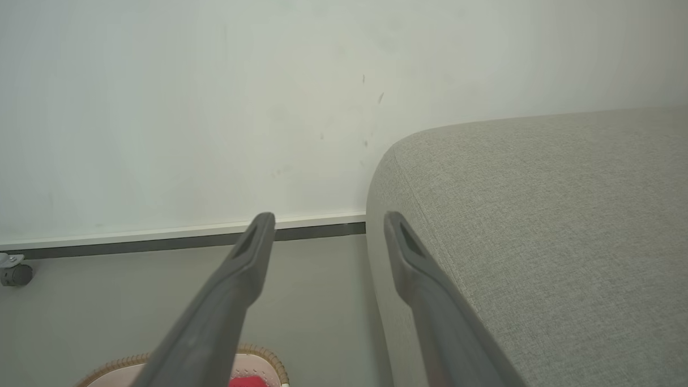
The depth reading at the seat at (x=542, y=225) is 22.2 centimeters.
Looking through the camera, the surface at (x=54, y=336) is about 50.5 centimeters away.
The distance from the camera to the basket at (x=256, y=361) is 34.7 centimeters.
